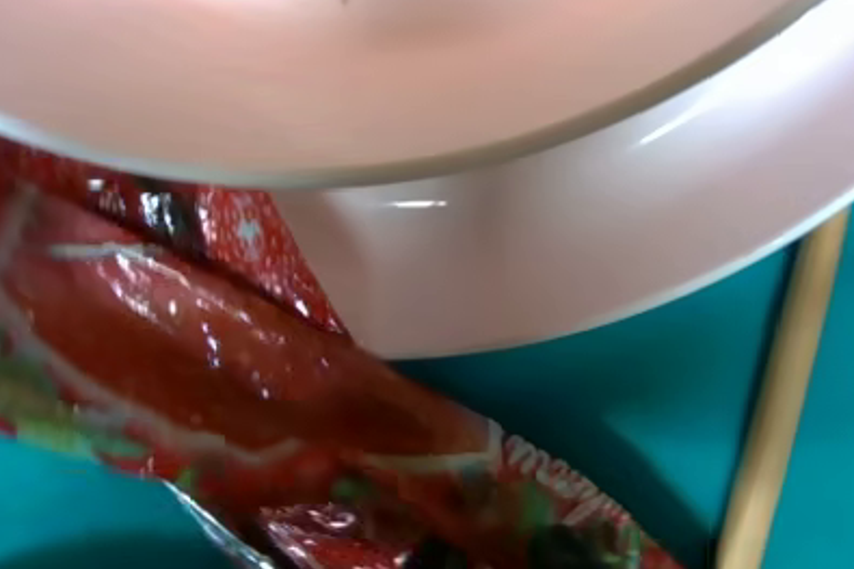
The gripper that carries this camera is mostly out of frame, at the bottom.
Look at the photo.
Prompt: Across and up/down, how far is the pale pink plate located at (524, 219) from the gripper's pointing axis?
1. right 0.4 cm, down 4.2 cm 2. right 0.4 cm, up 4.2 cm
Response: 2. right 0.4 cm, up 4.2 cm

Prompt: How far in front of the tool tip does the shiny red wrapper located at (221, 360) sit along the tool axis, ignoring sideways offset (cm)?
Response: 0.9 cm

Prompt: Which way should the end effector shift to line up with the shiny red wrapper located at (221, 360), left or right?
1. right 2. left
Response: 2. left

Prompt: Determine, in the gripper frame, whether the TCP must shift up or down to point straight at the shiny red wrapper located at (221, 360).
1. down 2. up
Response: 2. up

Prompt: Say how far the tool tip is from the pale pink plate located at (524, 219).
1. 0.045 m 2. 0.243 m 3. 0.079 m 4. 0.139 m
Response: 1. 0.045 m

